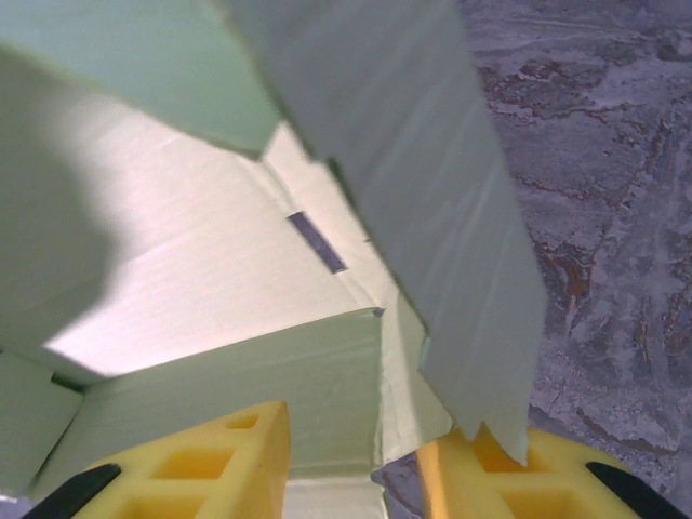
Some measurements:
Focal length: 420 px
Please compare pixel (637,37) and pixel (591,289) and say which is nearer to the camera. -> pixel (591,289)
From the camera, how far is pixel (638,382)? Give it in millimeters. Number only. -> 198
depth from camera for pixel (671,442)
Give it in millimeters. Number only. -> 187
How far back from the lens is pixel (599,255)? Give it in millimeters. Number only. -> 223
